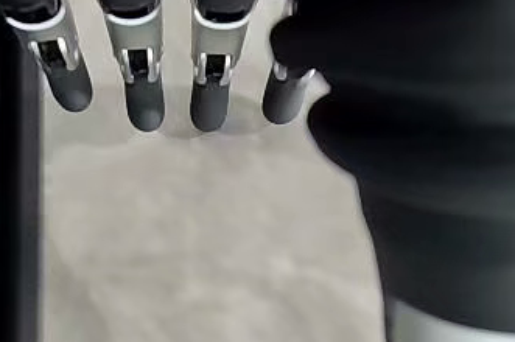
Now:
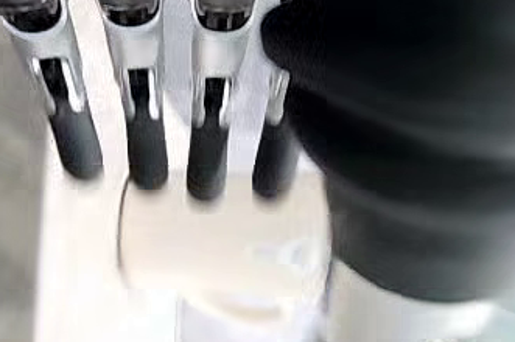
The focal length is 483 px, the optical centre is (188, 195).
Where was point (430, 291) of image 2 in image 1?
on the gripper
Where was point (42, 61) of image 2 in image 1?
on the gripper
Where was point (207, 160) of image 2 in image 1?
moved
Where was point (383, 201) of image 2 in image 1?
on the gripper
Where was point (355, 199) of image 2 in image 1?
on the gripper
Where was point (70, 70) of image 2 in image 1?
on the gripper
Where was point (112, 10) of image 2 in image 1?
on the gripper
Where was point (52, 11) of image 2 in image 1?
on the gripper
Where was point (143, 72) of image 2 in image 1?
on the gripper
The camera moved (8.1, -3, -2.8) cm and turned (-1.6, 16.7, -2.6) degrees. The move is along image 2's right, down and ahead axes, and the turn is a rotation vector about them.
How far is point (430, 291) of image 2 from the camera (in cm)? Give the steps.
Match in image 1: it moves with the camera, so can't triangulate
Estimated depth ≈ 8.3 cm
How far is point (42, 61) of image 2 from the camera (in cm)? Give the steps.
Match in image 1: it moves with the camera, so can't triangulate
Estimated depth ≈ 11.1 cm
